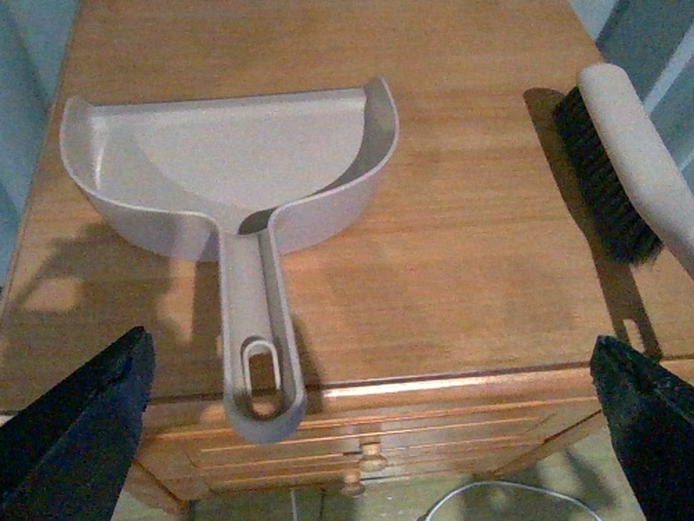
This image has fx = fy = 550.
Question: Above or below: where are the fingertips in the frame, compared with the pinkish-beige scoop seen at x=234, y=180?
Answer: The fingertips appear below the pinkish-beige scoop seen at x=234, y=180 in the frame.

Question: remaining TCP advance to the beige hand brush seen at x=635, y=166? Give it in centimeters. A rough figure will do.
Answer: 25 cm more.

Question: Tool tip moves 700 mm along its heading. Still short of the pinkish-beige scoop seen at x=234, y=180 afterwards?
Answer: Nope

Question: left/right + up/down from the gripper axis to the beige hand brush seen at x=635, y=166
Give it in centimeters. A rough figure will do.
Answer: Aligning the claw with the beige hand brush seen at x=635, y=166 in the gripper's own frame takes 19 cm to the right and 7 cm down.

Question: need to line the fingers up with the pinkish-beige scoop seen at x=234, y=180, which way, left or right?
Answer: Left!

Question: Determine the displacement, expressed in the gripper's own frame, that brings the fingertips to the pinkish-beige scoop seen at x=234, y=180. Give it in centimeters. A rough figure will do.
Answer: The hand-frame displacement from the fingertips to the pinkish-beige scoop seen at x=234, y=180 is 7 cm to the left, 9 cm down and 28 cm forward.

